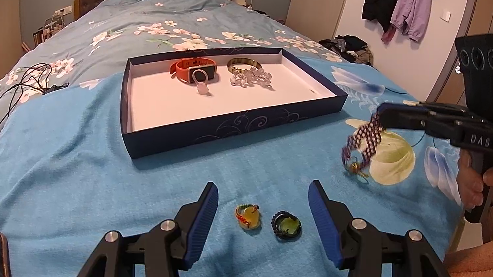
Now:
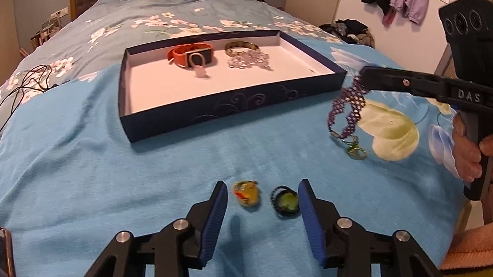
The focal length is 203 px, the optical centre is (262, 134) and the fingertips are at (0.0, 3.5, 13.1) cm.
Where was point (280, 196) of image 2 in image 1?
[280, 220]
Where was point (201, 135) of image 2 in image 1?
[203, 156]
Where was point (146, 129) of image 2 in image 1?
[148, 146]
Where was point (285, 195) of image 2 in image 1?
[285, 219]
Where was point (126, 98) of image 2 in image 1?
[128, 112]
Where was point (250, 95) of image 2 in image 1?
[253, 117]
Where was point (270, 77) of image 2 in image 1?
[272, 97]
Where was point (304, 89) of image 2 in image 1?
[305, 112]
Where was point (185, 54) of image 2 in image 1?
[188, 69]
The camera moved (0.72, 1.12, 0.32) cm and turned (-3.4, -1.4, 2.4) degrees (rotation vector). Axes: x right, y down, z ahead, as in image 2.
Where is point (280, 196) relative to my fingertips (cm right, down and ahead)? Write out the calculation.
Same point in image 1: (280, 220)
Lens distortion: small
Corrected for the turn = (280, 220) rotated by (3.4, 1.4, -2.4) degrees = (288, 205)
Shift in y = 205 - 196 = 9 px, too small to triangulate
Estimated depth: about 14.9 cm
Right of the camera: about 1.3 cm
Down from the camera: about 4.7 cm
Offset = (right, down, depth) - fingertips = (1.3, 4.7, 14.9) - (0.0, 3.5, 13.1) = (1.3, 1.2, 1.8) cm
Would the fingertips close on that exact spot? maybe
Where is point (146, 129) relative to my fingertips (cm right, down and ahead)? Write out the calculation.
Same point in image 1: (148, 146)
Lens distortion: too large to triangulate
Estimated depth: about 16.7 cm
Right of the camera: about -10.8 cm
Down from the camera: about -0.4 cm
Offset = (right, down, depth) - fingertips = (-10.8, -0.4, 16.7) - (0.0, 3.5, 13.1) = (-10.8, -3.9, 3.6) cm
Would the fingertips close on that exact spot? no
